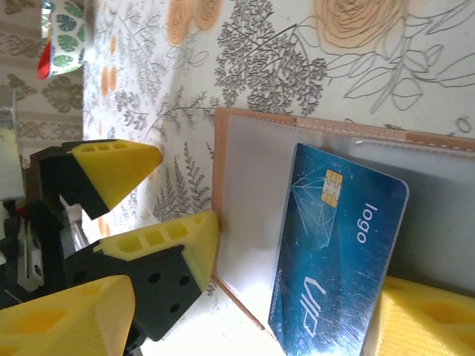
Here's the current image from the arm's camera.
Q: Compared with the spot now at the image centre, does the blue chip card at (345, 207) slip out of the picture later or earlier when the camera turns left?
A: earlier
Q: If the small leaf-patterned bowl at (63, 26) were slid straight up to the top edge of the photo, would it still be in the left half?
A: yes
